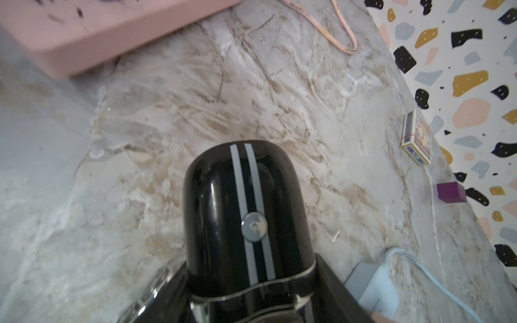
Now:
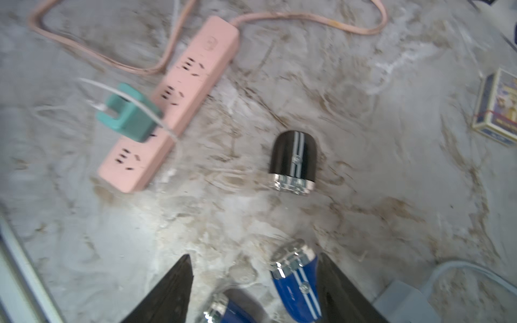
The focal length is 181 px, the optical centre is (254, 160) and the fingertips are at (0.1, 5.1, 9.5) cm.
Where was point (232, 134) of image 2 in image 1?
[222, 77]
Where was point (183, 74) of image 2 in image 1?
out of view
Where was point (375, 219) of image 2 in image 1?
[345, 201]
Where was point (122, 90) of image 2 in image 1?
out of view
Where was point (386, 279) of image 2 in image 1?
[353, 262]
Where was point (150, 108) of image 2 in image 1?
out of view
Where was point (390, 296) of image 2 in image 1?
[359, 277]
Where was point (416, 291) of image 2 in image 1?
[381, 269]
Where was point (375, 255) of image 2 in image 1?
[344, 236]
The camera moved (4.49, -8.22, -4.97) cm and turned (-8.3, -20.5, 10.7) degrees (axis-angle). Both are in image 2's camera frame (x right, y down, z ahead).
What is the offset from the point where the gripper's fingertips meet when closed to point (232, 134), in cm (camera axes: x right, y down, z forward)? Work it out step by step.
Same point in image 1: (222, 77)
Lens distortion: small
Corrected for the turn = (222, 77) rotated by (8.3, 20.5, -10.7) degrees = (269, 46)
Parallax in y = 46 - 134 = -88 px
Pixels from centre = 46 - 160 = -114 px
Depth = (focal length × move down - pixels from centre × move ahead) / parallax = (181 × (-8.22) - (-114) × (-4.97)) / (-88) = (-1487.82 - 566.58) / (-88) = -2054.4 / (-88) = 23.3 cm
Right of the camera ≈ -2.8 cm
Down from the camera ≈ -3.0 cm
Offset = (right, down, depth) - fingertips = (-2.8, -3.0, 23.3) - (0.1, 5.1, 9.5) = (-2.9, -8.1, 13.8) cm
Would closing now pinch that exact spot? no
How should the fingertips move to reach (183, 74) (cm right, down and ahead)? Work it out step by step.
Same point in image 1: out of view, so can't triangulate
Depth by eye ≈ 22.0 cm
Right of the camera ≈ -8.6 cm
Down from the camera ≈ -9.7 cm
Offset = (right, down, depth) - fingertips = (-8.6, -9.7, 22.0) - (0.1, 5.1, 9.5) = (-8.7, -14.8, 12.5) cm
Would closing now pinch that exact spot? no
